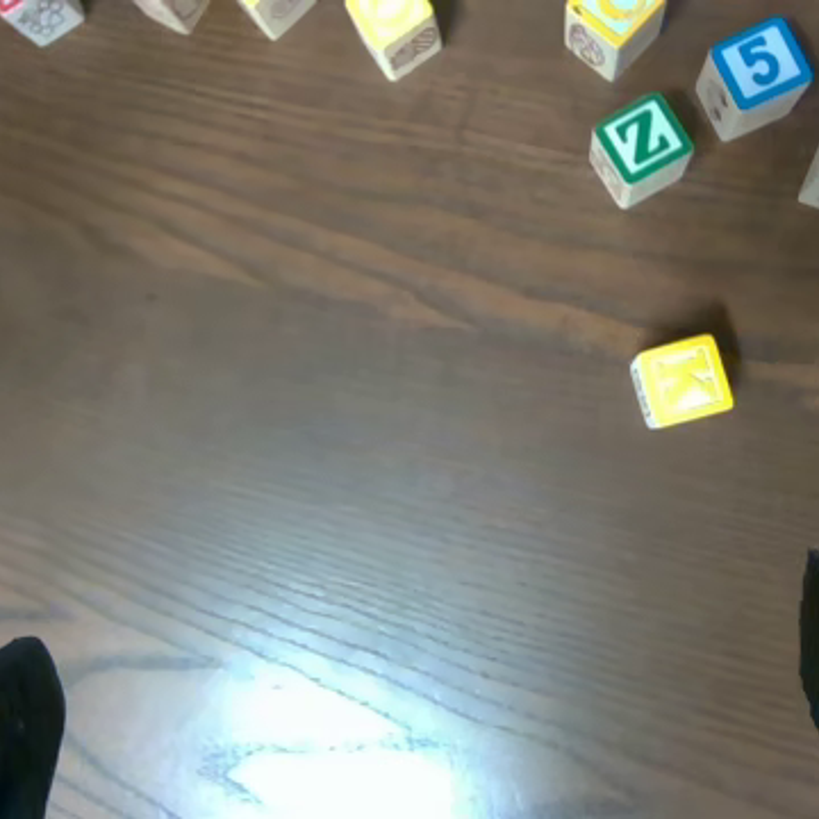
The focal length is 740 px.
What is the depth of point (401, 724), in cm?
33.0
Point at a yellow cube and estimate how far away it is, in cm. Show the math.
Location: (683, 394)
Edges: (637, 394), (722, 370)
Size in the image = √((722 - 637)² + (394 - 370)²) = 88 px
Actual size ≈ 3.3 cm
Depth = focal length × actual size / size in the image = 740 × 3.3 / 88 = 27.8 cm
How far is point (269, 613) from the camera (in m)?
0.344
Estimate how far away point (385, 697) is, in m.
0.332
